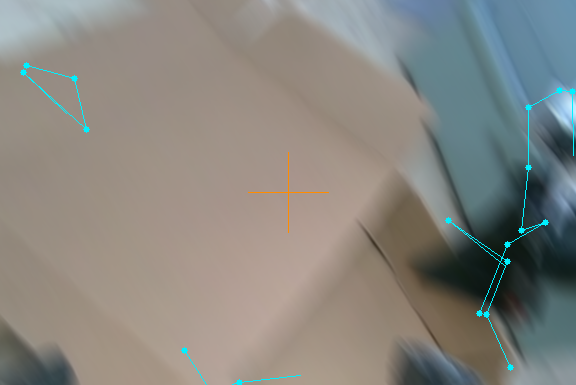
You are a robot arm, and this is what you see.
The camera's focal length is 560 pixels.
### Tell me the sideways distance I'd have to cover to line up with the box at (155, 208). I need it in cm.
6.2 left

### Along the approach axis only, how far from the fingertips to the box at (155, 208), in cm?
16.8

